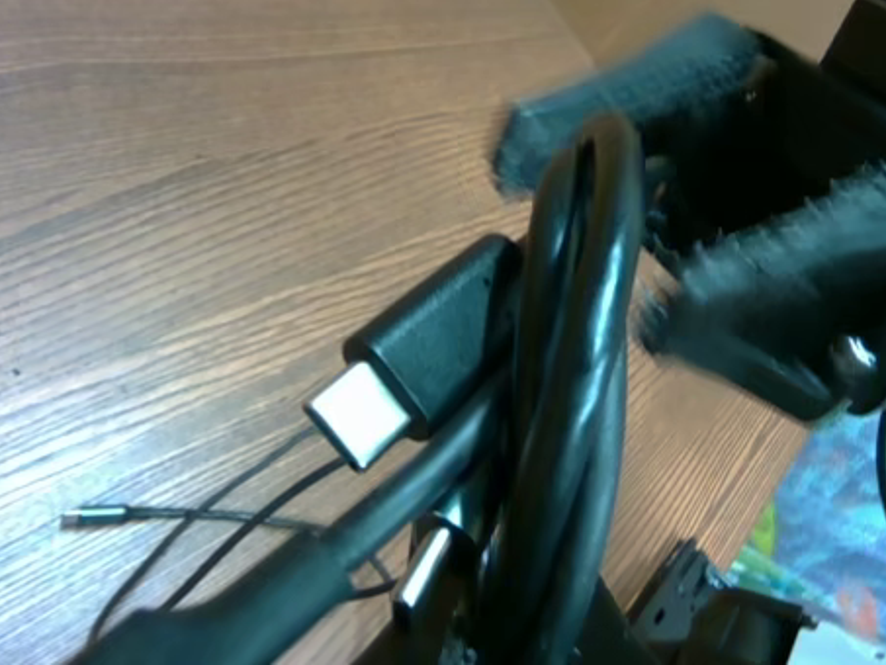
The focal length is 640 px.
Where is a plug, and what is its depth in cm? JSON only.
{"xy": [431, 345], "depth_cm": 8.9}
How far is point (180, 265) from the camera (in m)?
0.44
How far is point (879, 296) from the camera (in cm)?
13.4
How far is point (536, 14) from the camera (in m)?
0.88
